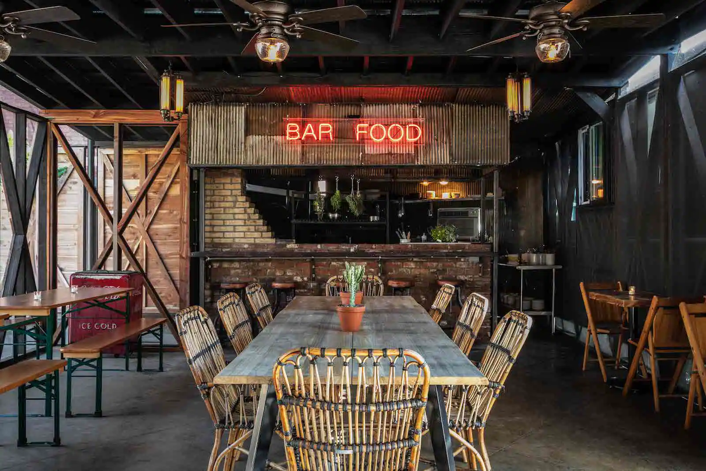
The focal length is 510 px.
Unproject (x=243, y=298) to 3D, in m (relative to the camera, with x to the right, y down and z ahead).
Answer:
(-1.55, 0.89, 7.23)

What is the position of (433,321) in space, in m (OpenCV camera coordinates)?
(0.57, 0.62, 3.67)

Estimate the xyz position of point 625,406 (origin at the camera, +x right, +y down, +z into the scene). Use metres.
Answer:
(2.38, 1.49, 4.46)

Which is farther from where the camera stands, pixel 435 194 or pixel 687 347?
pixel 435 194

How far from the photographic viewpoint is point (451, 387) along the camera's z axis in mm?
2764

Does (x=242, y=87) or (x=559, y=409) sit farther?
(x=242, y=87)

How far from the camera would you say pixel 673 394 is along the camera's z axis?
4.63 metres

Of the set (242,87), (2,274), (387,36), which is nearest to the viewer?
(387,36)

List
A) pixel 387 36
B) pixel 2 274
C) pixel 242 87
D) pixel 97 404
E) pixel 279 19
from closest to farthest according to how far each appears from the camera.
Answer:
pixel 279 19
pixel 97 404
pixel 387 36
pixel 242 87
pixel 2 274

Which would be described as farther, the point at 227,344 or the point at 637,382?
the point at 227,344

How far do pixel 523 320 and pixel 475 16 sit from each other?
2208 millimetres

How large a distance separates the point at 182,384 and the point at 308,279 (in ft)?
8.36

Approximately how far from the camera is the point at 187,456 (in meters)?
3.36

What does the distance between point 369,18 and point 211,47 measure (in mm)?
1577

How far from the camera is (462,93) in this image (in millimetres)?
6531

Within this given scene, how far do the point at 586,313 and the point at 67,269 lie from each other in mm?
9076

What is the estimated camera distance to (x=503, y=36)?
4.97 meters

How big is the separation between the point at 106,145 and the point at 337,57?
206 inches

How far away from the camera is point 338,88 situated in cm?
647

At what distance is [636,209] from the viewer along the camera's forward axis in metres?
5.72

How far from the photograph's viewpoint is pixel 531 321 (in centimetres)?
265

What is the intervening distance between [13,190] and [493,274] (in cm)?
611

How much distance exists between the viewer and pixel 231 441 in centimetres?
284
